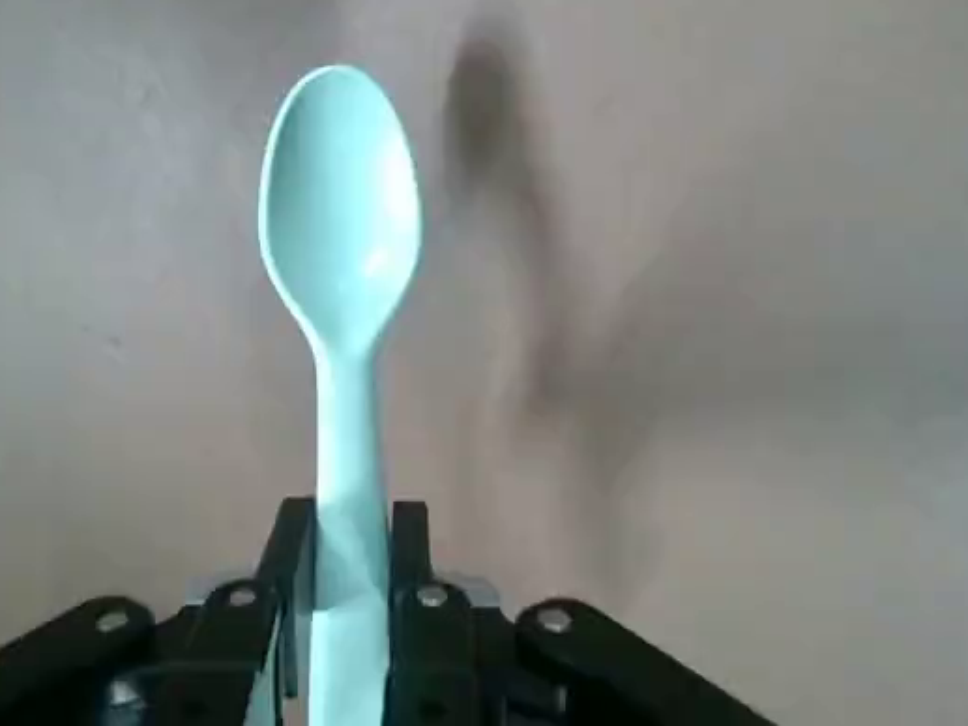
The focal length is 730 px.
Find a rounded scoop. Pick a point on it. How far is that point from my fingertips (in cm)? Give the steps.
Where the fingertips would meet: at (357, 534), depth ≈ 15.6 cm
Rounded scoop: at (339, 212), depth ≈ 14.5 cm
Forward = object depth − fingertip depth = 14.5 − 15.6 = -1.1 cm
Right of the fingertips ≈ -0.3 cm
Down from the fingertips ≈ -6.8 cm
Straight-line distance = √(forward² + right² + down²) = √((-1.1)² + (-0.3)² + (-6.8)²) = 6.9 cm
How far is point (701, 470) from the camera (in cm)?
17.4
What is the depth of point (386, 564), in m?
0.14
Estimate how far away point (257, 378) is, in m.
0.21
